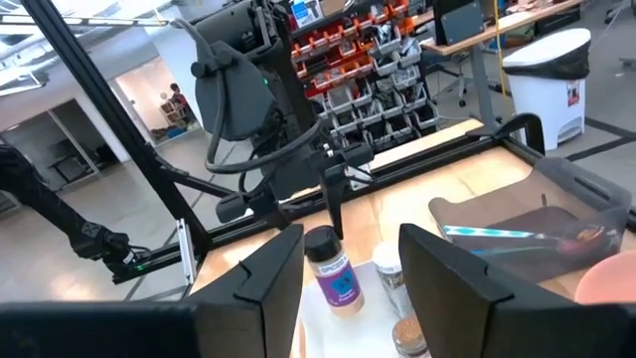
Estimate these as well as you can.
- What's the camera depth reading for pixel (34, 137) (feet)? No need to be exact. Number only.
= 16
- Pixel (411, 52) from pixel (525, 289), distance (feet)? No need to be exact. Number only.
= 8
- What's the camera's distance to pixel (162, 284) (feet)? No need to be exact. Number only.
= 8
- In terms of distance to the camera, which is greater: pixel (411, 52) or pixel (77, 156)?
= pixel (77, 156)
